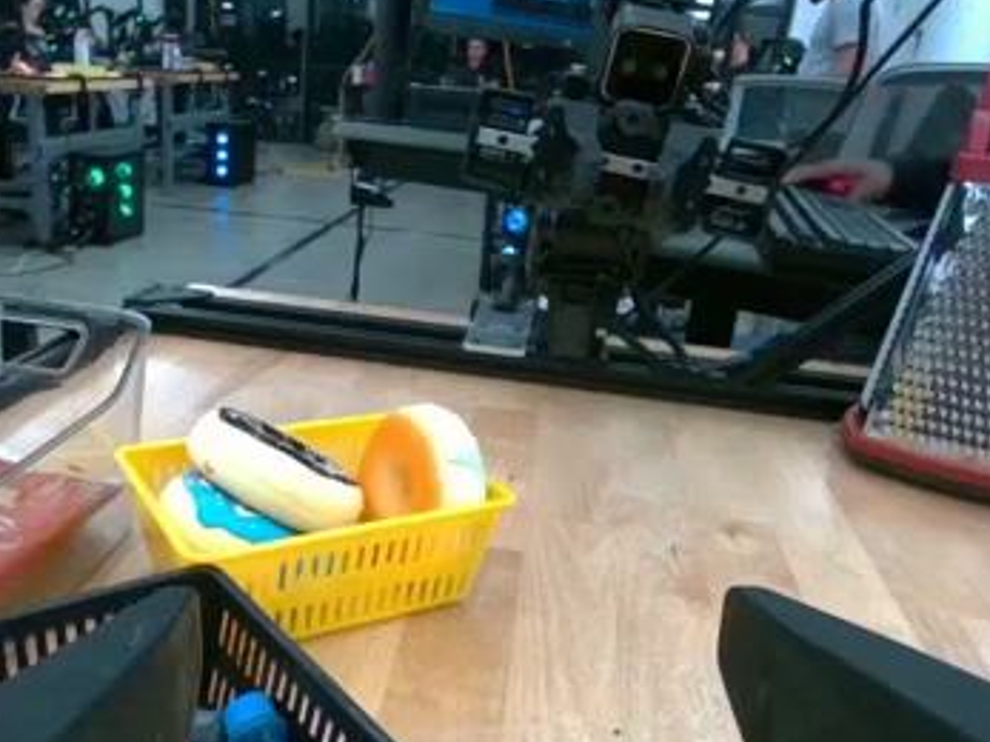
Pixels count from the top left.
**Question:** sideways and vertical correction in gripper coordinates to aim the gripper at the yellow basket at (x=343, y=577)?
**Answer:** Left by 0.023 metres; down by 0.121 metres.

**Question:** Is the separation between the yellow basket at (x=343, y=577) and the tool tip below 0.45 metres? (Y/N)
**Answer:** Y.

